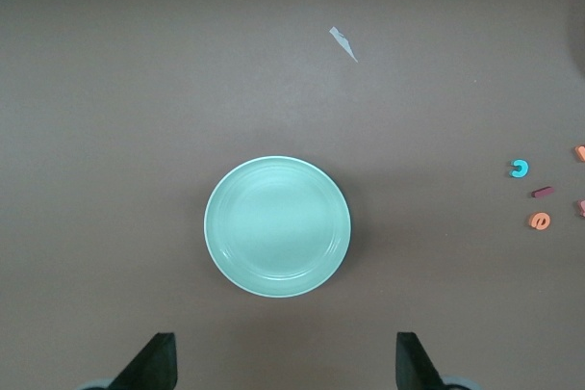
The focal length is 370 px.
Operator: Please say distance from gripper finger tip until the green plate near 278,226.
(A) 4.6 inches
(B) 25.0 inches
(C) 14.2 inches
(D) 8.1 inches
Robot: (C)
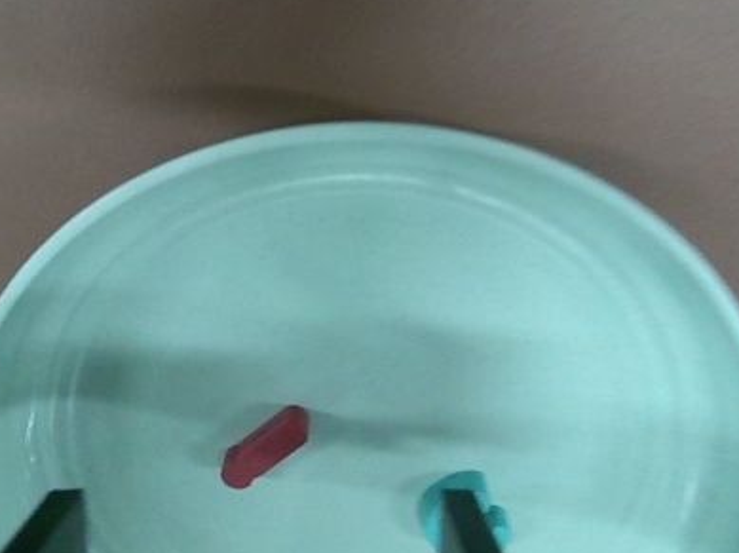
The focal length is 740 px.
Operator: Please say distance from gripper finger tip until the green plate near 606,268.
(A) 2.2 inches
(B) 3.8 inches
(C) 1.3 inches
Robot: (B)
